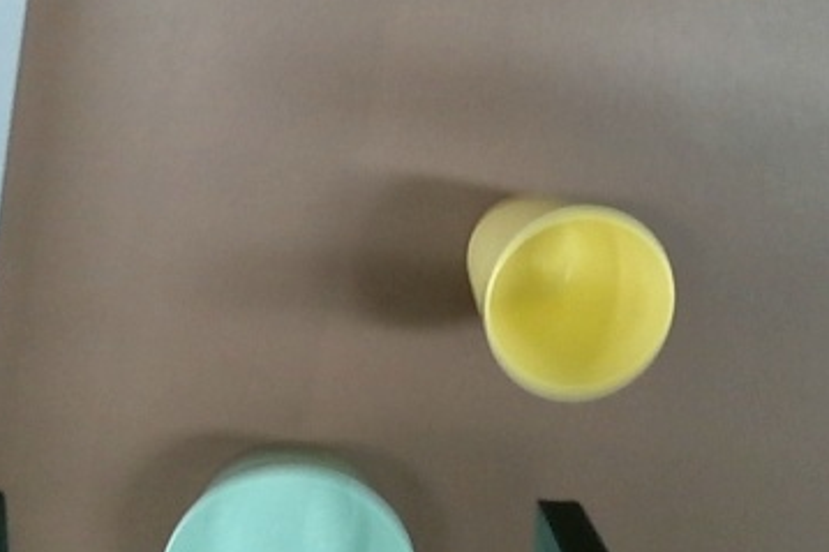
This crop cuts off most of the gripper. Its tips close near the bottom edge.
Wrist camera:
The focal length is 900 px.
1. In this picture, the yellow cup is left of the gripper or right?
right
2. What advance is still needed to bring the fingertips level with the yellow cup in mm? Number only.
251
